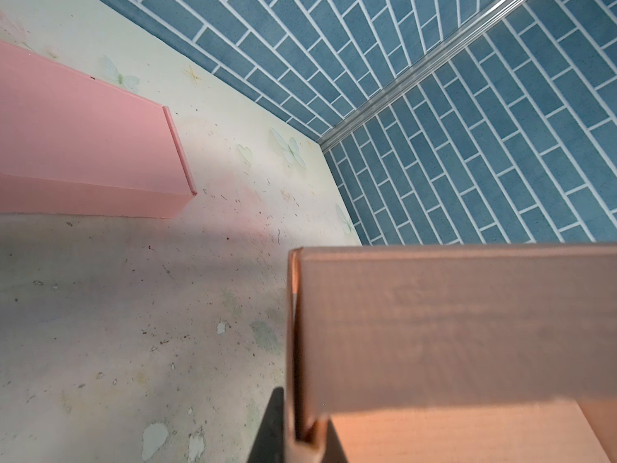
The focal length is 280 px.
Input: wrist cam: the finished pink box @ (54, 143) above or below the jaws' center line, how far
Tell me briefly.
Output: Roughly 57 mm up.
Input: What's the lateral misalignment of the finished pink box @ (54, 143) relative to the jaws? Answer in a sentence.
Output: I'd say 161 mm left.
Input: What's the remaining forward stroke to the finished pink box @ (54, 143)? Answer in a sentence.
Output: The finished pink box @ (54, 143) is 138 mm ahead.
